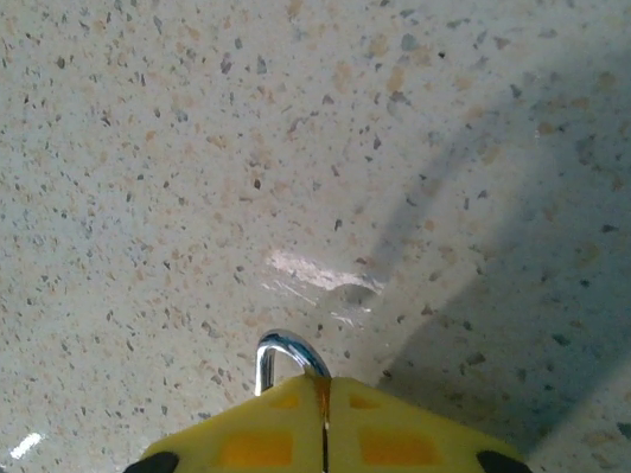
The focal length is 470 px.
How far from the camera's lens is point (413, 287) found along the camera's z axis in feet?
0.30

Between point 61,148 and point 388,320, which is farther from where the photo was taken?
point 61,148

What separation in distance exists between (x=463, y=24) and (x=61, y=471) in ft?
0.71

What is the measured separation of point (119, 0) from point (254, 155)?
0.06 metres

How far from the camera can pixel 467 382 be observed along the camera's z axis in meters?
0.09

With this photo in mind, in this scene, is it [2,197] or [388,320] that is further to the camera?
[2,197]

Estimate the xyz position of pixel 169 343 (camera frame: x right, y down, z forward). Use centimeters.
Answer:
(-4.3, 3.1, 13.6)

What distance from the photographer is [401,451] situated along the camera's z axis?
7.2cm

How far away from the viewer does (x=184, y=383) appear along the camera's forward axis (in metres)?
0.14

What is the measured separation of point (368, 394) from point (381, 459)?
0.039ft

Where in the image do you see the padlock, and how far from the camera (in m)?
(288,350), 0.108 m

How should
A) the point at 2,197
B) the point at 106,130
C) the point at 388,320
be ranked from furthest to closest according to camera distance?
the point at 2,197 > the point at 106,130 > the point at 388,320

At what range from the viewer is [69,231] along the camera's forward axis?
0.15 m

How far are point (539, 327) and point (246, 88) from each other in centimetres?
7.6

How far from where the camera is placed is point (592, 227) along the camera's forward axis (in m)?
0.07

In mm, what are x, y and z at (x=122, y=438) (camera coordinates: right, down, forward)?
(-67, 70, 160)

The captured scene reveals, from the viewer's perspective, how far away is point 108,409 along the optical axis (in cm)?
16.1

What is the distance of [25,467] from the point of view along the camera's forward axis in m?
0.21
